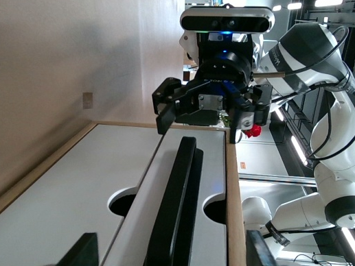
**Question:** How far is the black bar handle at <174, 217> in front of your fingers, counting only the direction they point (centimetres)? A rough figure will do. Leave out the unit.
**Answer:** 1

